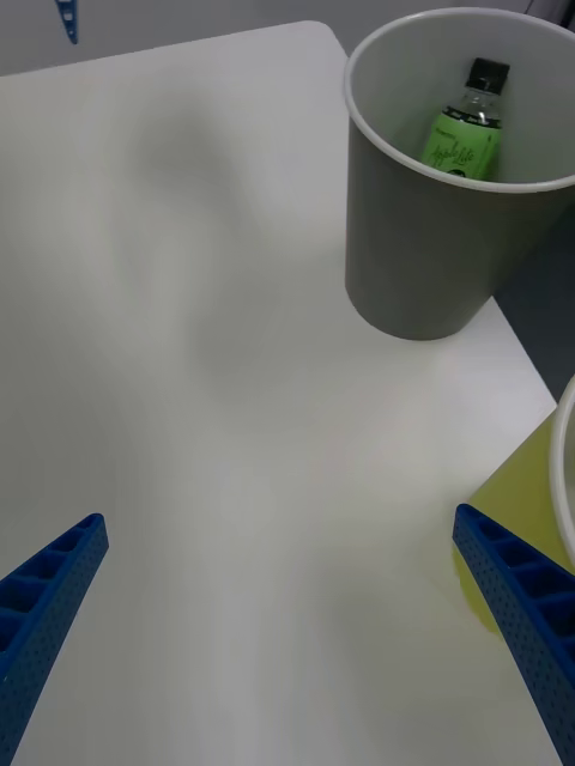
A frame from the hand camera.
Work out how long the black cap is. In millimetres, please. 29
